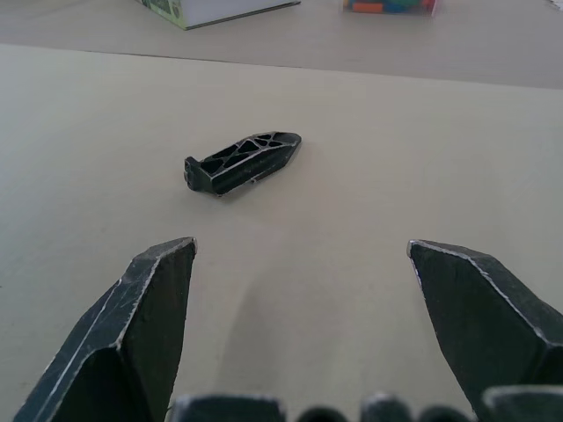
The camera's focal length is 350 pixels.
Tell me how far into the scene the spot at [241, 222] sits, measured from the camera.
6.3 inches
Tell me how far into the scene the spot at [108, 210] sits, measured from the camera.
6.6 inches
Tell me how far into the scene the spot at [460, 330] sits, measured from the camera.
3.0 inches
